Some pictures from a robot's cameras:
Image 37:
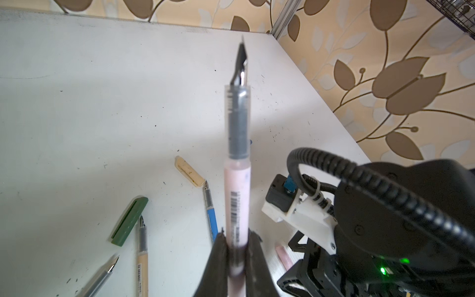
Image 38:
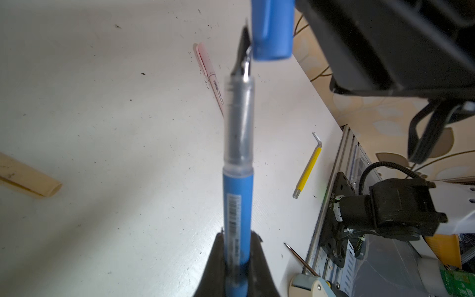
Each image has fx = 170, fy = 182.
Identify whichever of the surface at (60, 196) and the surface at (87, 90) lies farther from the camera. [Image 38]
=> Of the surface at (60, 196) and the surface at (87, 90), the more remote from the camera is the surface at (87, 90).
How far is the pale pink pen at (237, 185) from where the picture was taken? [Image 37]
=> The camera depth at the pale pink pen at (237, 185) is 68 mm.
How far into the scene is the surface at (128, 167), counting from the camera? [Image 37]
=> The camera sees the surface at (128, 167) at a depth of 247 mm.
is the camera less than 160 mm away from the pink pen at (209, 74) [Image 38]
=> no
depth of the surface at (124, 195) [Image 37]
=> Seen from the camera, the surface at (124, 195) lies at a depth of 230 mm.
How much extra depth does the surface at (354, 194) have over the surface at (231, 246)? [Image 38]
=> Measured from the camera, the surface at (354, 194) sits behind the surface at (231, 246) by 361 mm.
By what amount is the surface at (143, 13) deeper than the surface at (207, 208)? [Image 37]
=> The depth gap between the surface at (207, 208) and the farther surface at (143, 13) is 155 mm.
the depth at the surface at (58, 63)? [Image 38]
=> The camera sees the surface at (58, 63) at a depth of 172 mm.
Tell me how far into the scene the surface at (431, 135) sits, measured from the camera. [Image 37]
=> The distance between the lens and the surface at (431, 135) is 484 mm.
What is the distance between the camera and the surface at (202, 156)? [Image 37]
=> From the lens, the surface at (202, 156) is about 306 mm away.
